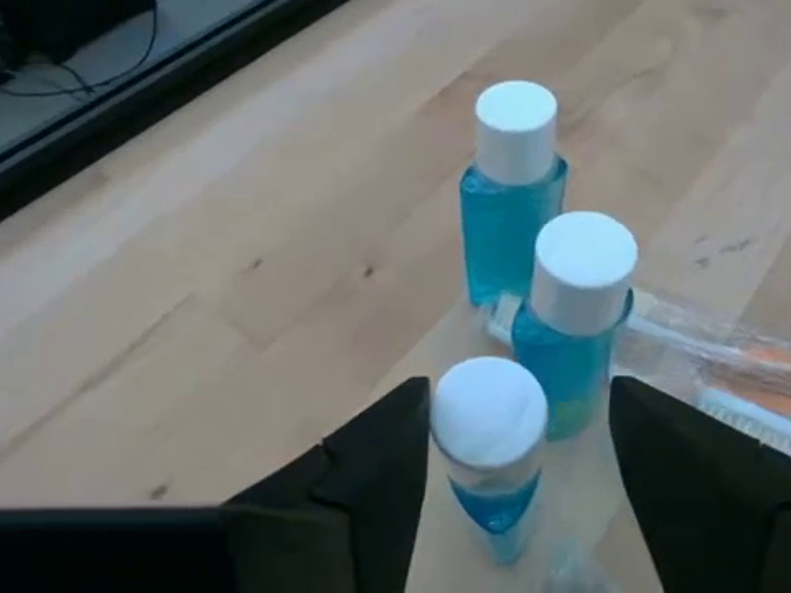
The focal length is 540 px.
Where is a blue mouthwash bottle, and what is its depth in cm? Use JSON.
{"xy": [514, 180], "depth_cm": 15.4}
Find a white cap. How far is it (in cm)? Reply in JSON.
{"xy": [518, 101], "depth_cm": 14.3}
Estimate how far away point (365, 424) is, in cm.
8.2
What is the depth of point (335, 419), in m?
0.19
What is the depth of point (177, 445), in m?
0.18
